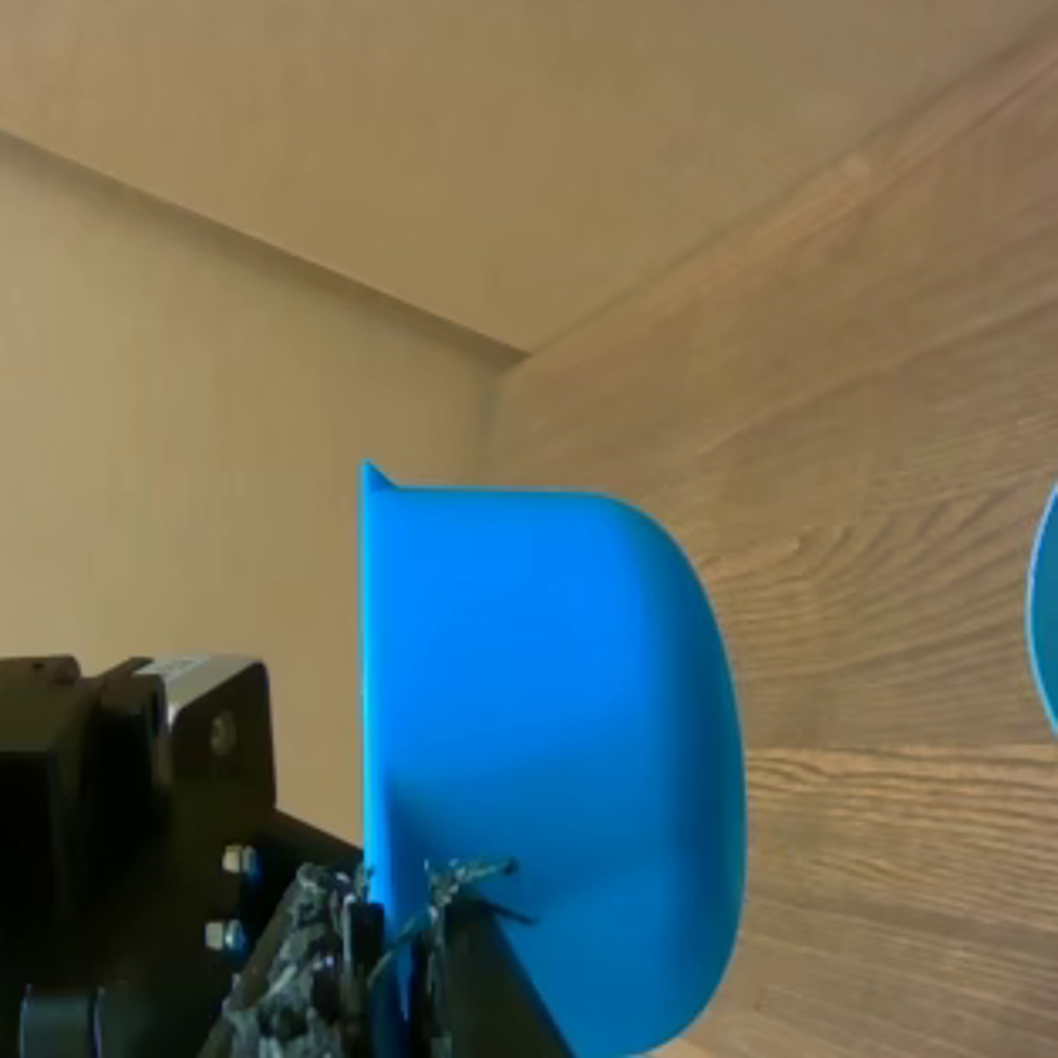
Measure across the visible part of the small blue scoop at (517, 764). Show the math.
Physical size: about 3.6 cm
Edges: (365, 764), (739, 764)
Size in pixels = 739 - 365 = 374 px
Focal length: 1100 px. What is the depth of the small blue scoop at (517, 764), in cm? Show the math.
Distance = focal length * physical size / size in pixels = 1100 * 3.6 / 374 = 10.6 cm
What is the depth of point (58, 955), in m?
0.144
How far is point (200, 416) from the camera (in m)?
0.957
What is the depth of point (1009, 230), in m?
0.542
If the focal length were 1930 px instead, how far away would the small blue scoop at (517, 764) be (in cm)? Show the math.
Distance = focal length * physical size / size in pixels = 1930 * 3.6 / 374 = 18.6 cm
